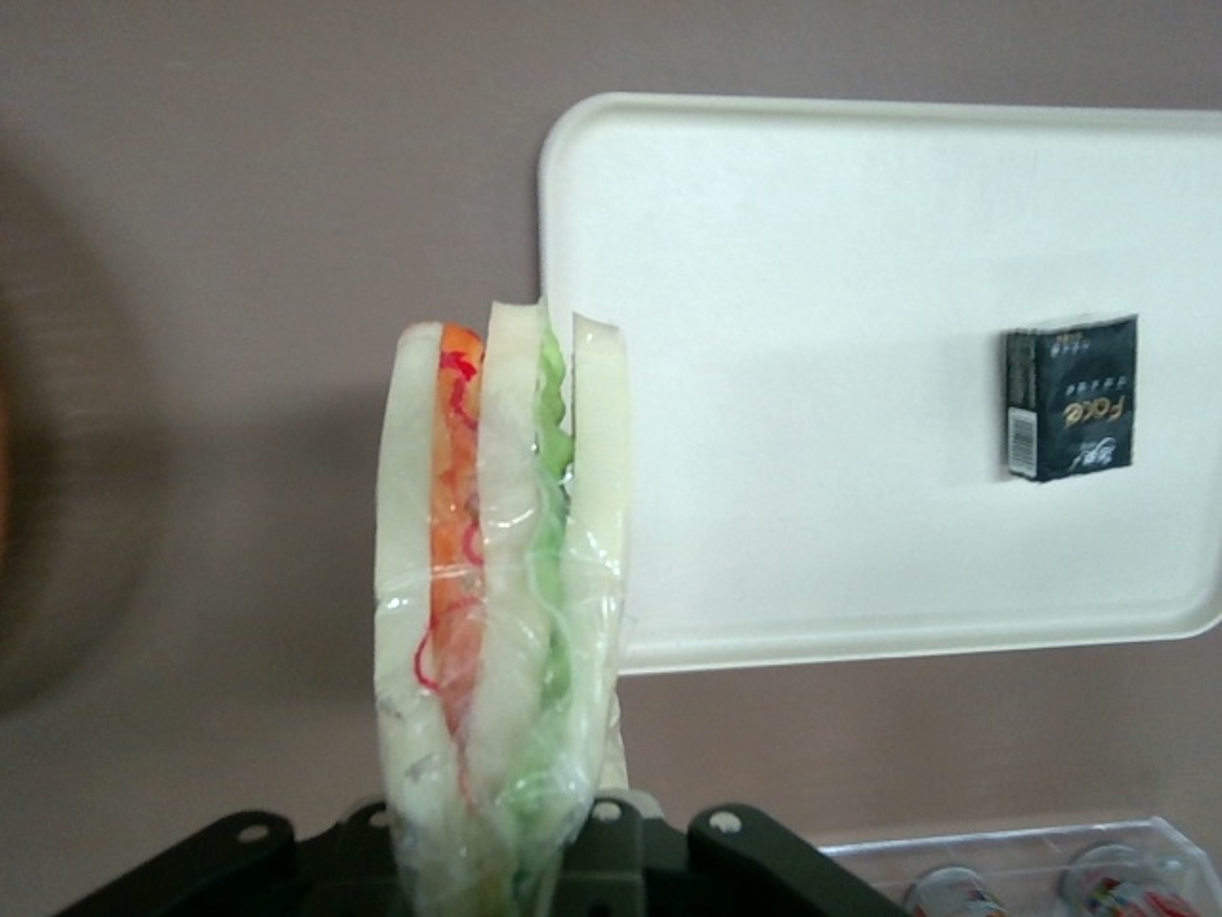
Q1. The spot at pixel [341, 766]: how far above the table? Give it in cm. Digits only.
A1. 0.0

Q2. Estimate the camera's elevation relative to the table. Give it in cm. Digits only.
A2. 34.1

